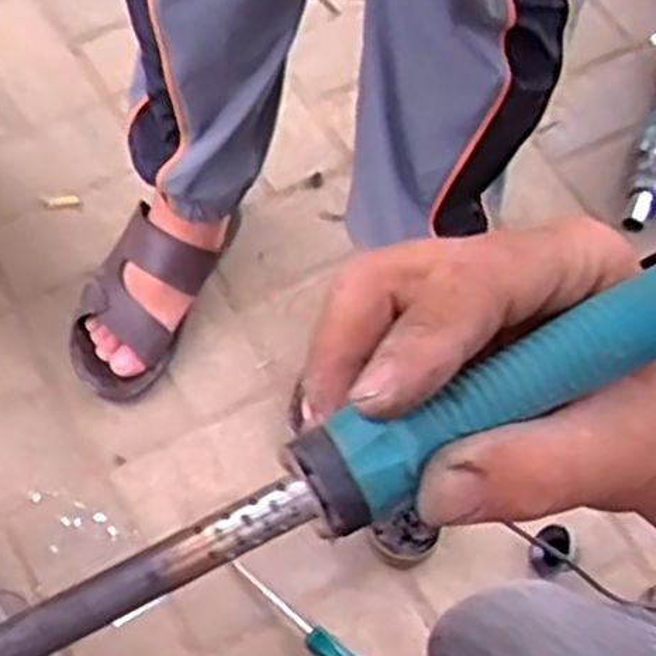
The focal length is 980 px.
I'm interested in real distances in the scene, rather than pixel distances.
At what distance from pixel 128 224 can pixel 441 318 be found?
0.783m

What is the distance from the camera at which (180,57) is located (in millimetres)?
798

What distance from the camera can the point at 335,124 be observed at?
3.677ft

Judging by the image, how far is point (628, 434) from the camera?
24.4 cm

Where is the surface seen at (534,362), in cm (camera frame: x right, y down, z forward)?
(4.8, 0.9, 23.6)

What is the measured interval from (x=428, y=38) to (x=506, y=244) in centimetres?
52.7

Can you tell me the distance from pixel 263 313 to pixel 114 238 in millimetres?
170

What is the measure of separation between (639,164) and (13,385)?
0.684m

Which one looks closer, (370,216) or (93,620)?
(93,620)

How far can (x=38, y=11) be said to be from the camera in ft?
3.800

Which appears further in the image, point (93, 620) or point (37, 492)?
point (37, 492)

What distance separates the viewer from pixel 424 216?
2.811 ft

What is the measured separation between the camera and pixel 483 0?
68.5 cm

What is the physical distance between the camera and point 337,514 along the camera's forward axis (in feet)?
0.727

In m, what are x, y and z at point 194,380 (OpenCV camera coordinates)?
(-0.130, 0.052, 0.948)

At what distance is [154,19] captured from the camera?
0.776 metres

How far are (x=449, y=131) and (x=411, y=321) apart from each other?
0.583 m

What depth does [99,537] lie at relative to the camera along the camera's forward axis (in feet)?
2.811

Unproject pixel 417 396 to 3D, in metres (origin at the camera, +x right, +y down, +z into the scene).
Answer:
(0.020, 0.016, 0.222)

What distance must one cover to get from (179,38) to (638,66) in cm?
68.0

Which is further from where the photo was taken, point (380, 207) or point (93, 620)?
point (380, 207)
